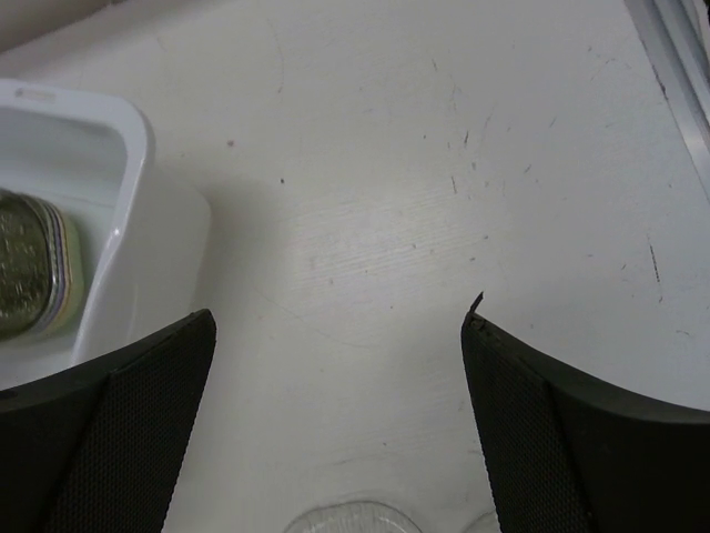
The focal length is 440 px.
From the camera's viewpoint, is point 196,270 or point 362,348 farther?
point 196,270

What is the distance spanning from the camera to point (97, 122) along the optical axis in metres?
0.301

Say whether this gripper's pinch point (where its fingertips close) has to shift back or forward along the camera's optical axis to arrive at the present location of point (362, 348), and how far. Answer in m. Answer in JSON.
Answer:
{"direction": "forward", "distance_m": 0.238}

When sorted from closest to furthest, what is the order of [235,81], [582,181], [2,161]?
[582,181] → [235,81] → [2,161]

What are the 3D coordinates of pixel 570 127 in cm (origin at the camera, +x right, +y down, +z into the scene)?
(18.8, -12.7, 37.5)

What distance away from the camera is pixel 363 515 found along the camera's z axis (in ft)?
1.205

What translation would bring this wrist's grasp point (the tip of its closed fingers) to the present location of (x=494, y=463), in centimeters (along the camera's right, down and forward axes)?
(4.3, 3.4, -3.4)

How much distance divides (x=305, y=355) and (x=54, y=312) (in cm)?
24.1

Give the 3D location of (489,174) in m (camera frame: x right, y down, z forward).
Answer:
(0.119, -0.087, 0.384)

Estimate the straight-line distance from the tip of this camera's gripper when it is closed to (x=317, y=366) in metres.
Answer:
0.255

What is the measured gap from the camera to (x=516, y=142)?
38.3 cm

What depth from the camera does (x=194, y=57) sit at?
1.530ft

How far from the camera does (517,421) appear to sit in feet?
0.324

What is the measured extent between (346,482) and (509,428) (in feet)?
1.017

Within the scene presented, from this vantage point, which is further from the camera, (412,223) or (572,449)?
(412,223)

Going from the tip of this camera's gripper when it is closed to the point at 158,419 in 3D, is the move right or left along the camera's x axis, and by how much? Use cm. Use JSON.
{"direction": "left", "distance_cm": 4.3}

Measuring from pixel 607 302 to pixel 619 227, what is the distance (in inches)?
2.51

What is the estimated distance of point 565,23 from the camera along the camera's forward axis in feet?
1.274

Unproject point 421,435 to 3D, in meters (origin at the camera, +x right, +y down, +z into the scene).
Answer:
(0.056, 0.138, 0.367)

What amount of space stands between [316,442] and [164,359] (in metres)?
0.303

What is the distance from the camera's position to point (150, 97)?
1.547 ft

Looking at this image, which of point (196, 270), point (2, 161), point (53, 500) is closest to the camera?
point (53, 500)

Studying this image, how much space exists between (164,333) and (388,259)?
287 millimetres

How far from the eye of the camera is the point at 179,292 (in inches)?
15.31

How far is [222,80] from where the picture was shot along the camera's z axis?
45.5 centimetres

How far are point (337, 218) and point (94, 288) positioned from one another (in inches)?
8.19
